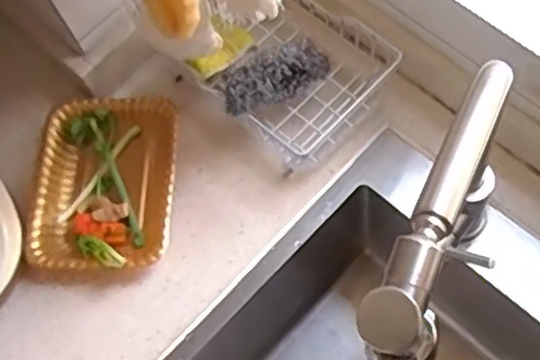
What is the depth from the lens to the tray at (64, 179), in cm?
72.6
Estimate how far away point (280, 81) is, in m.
0.685
